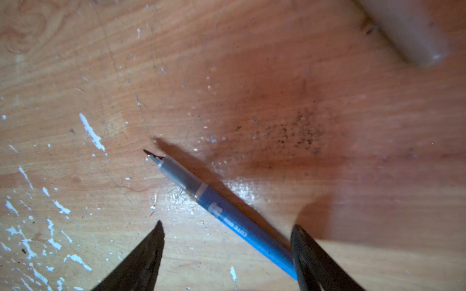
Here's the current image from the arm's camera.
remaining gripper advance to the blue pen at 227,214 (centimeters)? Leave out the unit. 0.6
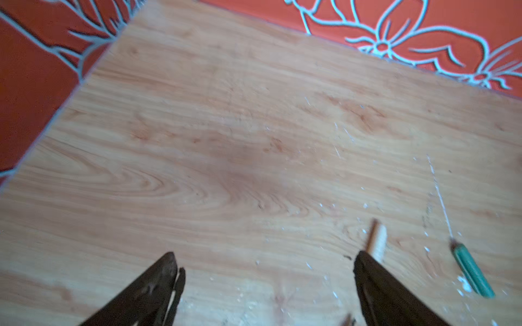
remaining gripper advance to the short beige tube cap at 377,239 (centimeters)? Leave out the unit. 10.6
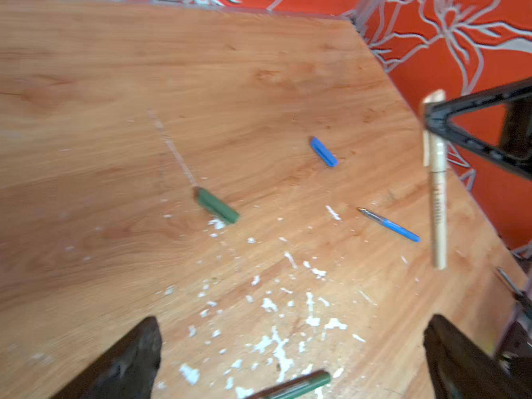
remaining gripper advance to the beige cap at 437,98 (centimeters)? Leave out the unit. 14.2
